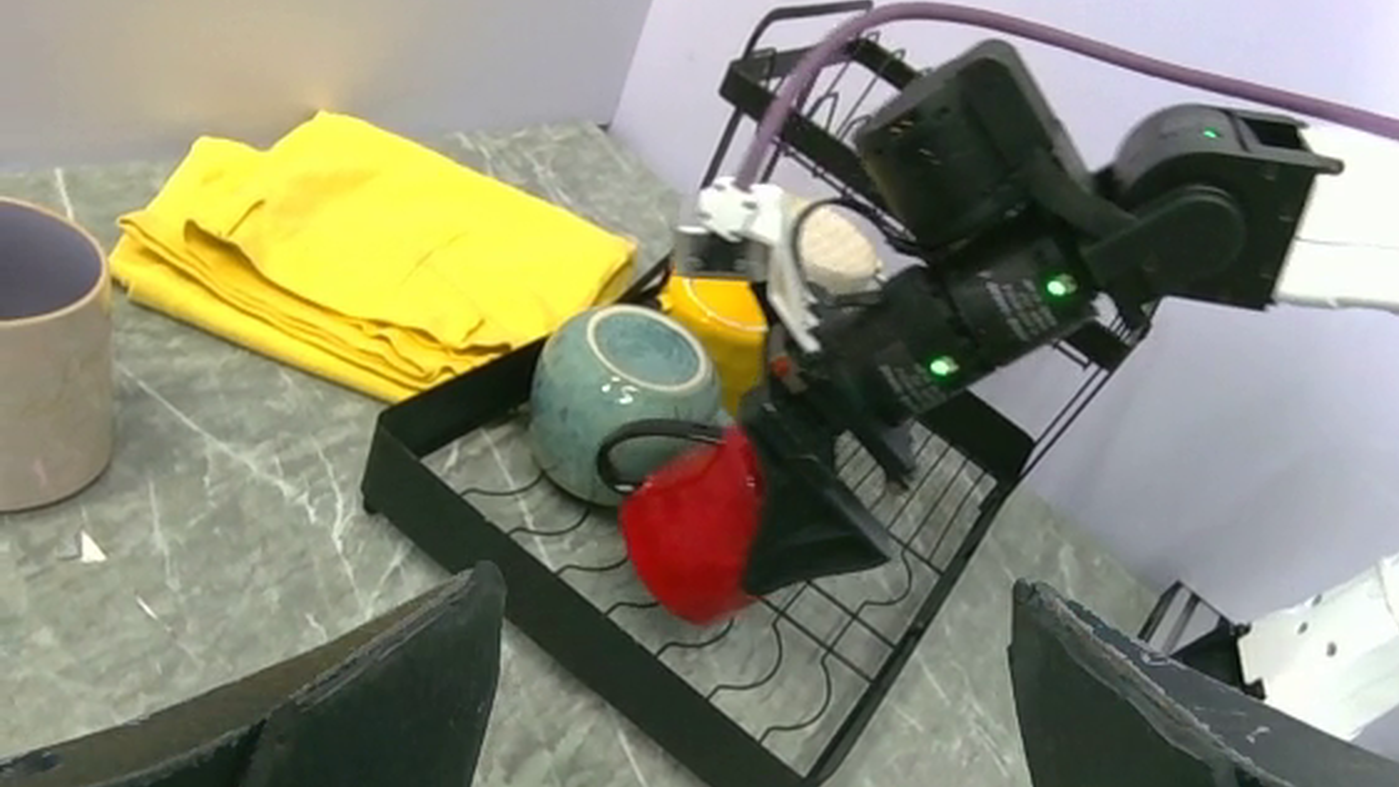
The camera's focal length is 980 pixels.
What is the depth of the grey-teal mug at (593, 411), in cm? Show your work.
Actual size: about 11.5 cm
Edge pixels: (534, 455), (695, 338)
Size in the image = sqrt((695 - 534)^2 + (455 - 338)^2) = 199 px
Depth = focal length * actual size / size in the image = 980 * 11.5 / 199 = 56.6 cm
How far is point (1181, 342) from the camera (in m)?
0.764
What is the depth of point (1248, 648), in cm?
51.4
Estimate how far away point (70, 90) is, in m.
0.589
